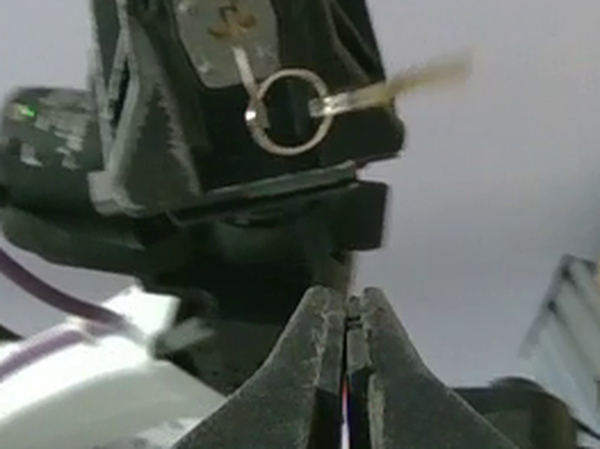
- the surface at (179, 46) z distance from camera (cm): 18.9
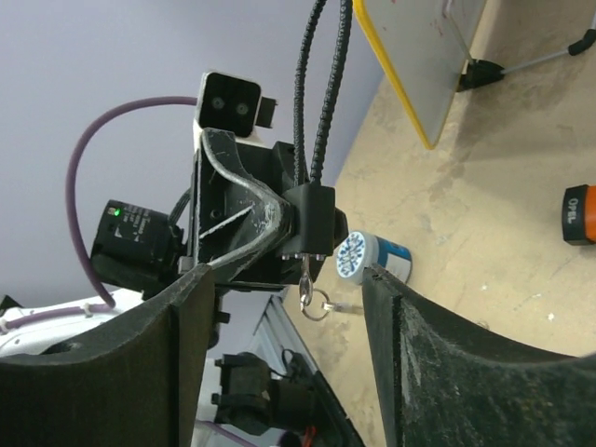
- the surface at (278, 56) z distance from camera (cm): 70.0
